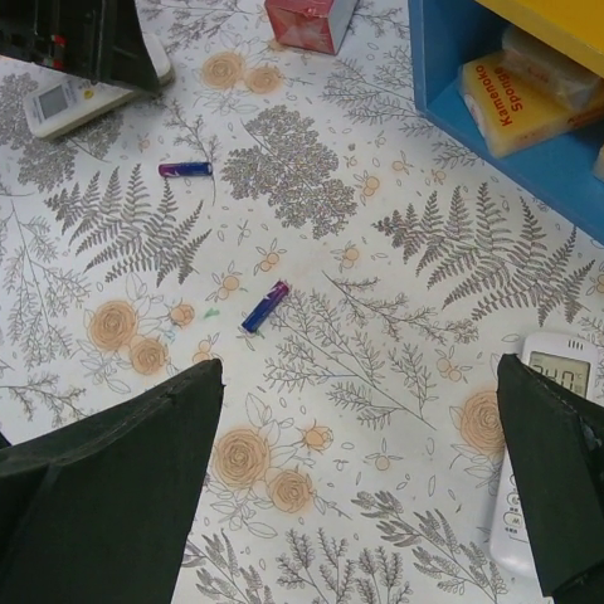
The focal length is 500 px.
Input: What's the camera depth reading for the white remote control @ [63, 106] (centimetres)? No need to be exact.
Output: 41
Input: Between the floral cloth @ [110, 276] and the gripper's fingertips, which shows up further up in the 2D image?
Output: the floral cloth @ [110, 276]
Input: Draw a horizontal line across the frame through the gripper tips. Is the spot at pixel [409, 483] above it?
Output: no
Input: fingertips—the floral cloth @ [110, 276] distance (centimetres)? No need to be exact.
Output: 32
